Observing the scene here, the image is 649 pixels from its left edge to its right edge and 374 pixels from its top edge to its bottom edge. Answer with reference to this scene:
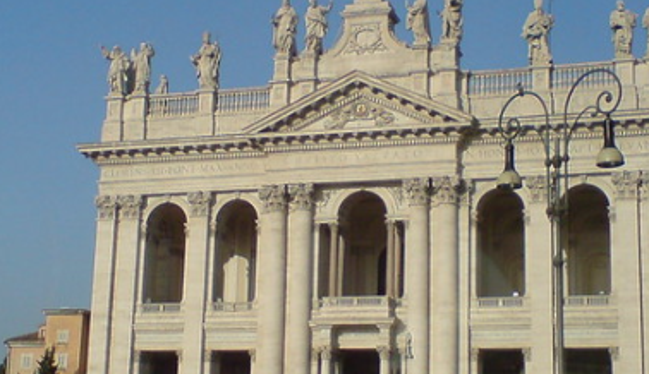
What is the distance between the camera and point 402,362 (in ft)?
168

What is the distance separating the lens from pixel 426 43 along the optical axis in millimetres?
54308

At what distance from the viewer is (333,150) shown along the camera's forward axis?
178ft

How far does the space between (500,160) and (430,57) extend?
18.8ft

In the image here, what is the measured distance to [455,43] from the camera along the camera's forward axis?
53850 mm

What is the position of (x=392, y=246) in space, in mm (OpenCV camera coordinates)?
(2856, 2492, 53035)

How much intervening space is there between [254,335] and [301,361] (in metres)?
2.94

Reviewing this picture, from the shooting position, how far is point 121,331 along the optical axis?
2249 inches

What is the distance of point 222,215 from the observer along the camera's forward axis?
57.0m

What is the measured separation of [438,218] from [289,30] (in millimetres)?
11722

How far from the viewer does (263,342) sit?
53696mm

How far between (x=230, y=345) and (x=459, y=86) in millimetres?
14994

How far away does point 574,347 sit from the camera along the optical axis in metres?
50.3

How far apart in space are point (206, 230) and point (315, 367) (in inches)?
322

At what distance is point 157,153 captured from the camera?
57.6 metres

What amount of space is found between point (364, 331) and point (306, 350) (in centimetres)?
259

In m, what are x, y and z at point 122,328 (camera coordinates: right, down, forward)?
(-9.10, 6.39, 57.12)

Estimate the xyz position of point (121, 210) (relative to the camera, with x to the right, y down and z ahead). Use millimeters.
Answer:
(-9351, 1062, 58105)
